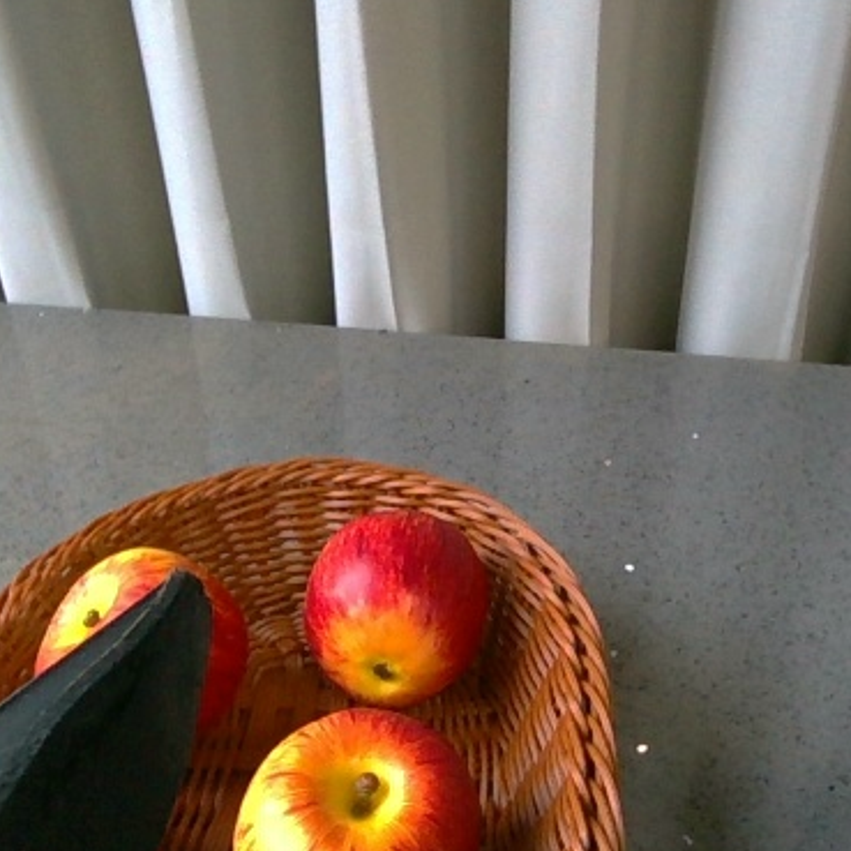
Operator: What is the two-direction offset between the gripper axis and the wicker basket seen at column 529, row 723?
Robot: It's 1 centimeter right and 20 centimeters down.
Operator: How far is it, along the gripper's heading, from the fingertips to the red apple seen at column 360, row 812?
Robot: 9 centimeters or so.
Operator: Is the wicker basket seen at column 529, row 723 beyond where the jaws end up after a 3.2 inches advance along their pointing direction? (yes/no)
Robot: yes
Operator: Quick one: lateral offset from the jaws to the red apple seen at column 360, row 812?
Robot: About 4 centimeters left.
